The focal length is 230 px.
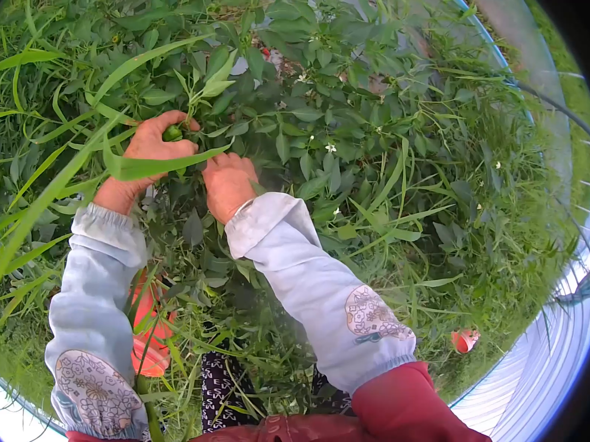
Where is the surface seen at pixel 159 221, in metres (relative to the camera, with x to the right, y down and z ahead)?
(-0.239, 0.001, 0.351)

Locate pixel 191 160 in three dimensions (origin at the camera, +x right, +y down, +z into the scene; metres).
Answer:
(-0.070, -0.042, 0.139)

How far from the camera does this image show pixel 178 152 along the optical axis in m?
0.226

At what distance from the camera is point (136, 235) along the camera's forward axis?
0.716ft

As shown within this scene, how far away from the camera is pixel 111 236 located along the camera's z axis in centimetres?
16.5

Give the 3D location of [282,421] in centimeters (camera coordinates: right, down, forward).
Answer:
(-0.5, 24.6, 19.6)

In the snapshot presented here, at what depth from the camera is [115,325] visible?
145 millimetres

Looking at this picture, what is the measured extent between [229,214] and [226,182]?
1.65 inches

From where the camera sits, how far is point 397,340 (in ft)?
0.627

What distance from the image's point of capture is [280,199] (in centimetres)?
28.9

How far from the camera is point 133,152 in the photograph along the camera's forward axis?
0.195 m

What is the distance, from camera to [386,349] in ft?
0.612

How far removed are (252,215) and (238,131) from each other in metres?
0.134

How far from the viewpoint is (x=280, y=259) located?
257 millimetres

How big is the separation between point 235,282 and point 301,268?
0.897 feet

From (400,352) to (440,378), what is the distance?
2.825m

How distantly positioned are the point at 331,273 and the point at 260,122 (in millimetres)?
238
